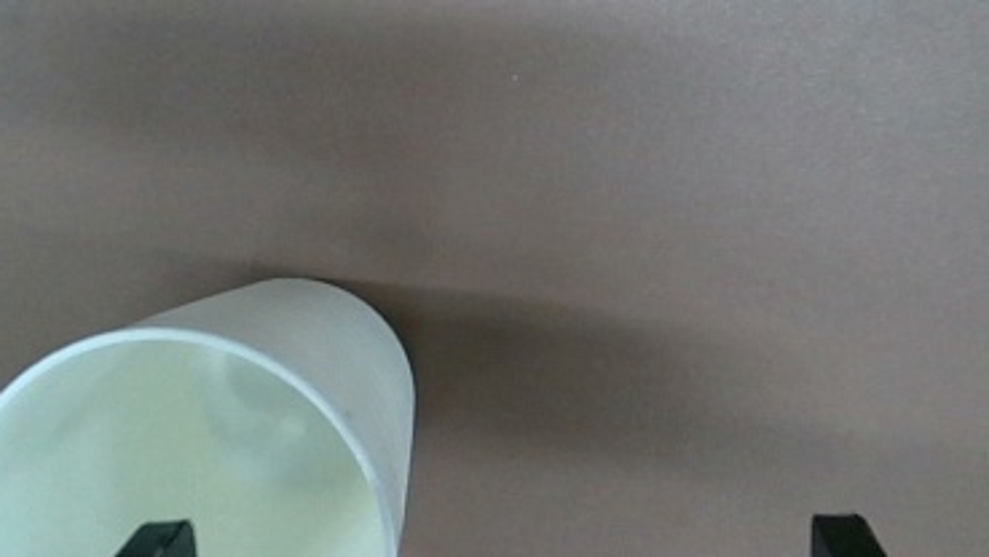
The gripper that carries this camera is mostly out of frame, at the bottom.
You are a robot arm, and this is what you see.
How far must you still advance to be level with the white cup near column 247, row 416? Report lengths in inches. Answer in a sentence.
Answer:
The remaining forward travel before the fingers are even with the white cup near column 247, row 416 is 3.3 inches.
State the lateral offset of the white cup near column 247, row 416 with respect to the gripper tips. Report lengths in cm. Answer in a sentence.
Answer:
The off-center distance of the white cup near column 247, row 416 from the gripper centerline is 6.6 centimetres left.
